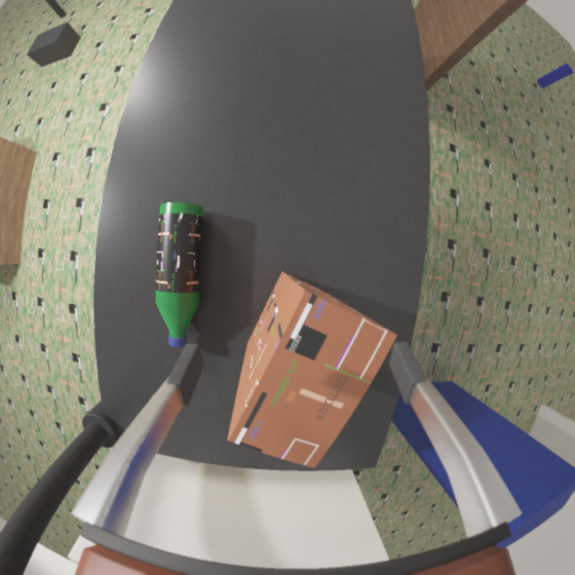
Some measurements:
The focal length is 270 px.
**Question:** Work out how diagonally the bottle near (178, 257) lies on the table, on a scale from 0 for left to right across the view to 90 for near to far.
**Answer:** About 86°.

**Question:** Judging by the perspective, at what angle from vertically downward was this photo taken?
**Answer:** About 7°.

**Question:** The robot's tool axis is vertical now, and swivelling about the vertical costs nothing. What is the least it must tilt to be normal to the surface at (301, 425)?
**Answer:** About 0°.

